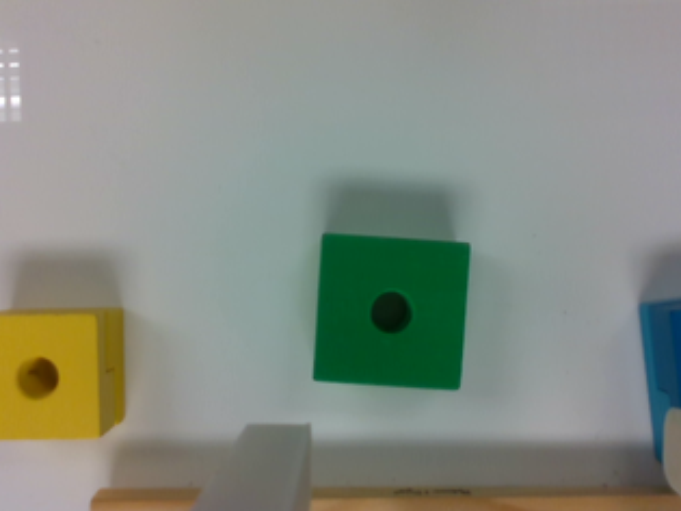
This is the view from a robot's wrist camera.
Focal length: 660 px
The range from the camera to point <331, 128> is 293mm.
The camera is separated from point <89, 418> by 268mm.
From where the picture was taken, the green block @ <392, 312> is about 287mm away.
